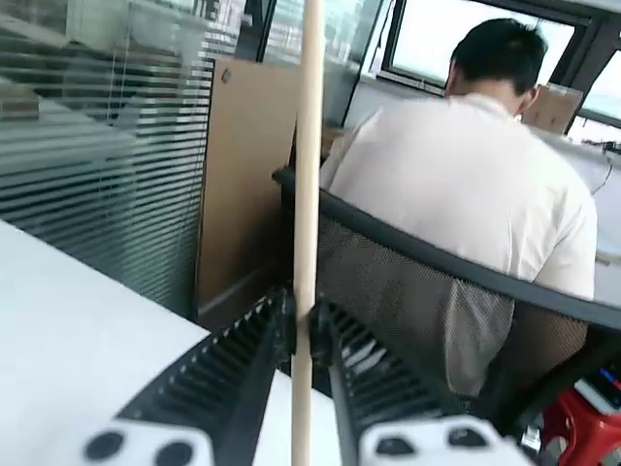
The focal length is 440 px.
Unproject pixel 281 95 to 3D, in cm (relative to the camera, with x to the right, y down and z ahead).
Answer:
(-11.9, -42.5, 135.3)

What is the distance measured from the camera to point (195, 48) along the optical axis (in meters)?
1.09

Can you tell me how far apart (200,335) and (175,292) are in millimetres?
904

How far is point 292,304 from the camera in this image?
128 mm

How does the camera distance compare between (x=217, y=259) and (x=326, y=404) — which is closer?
(x=326, y=404)

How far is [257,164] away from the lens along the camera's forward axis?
4.439ft

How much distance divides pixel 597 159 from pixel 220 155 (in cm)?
144.5

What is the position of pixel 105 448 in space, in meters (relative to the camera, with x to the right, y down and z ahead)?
(-0.035, 0.035, 0.071)

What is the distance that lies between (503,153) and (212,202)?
76.5 cm

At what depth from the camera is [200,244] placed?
1225 millimetres

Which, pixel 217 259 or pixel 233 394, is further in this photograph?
pixel 217 259

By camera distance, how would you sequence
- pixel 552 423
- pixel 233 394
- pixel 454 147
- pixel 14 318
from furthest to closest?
pixel 552 423 → pixel 454 147 → pixel 14 318 → pixel 233 394

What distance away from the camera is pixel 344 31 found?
1.75 metres

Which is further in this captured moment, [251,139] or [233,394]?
[251,139]

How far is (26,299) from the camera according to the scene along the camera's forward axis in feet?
1.60

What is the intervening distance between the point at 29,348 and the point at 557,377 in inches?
24.81

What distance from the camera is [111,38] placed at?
89.7 cm

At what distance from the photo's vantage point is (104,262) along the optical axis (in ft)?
3.51

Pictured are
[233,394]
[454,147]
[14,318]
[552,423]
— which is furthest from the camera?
[552,423]

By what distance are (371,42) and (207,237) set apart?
51.42 inches

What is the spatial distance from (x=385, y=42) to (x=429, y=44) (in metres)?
0.21

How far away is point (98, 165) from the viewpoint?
3.191 feet

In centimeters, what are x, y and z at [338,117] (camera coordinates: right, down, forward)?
(8.2, -52.9, 200.6)
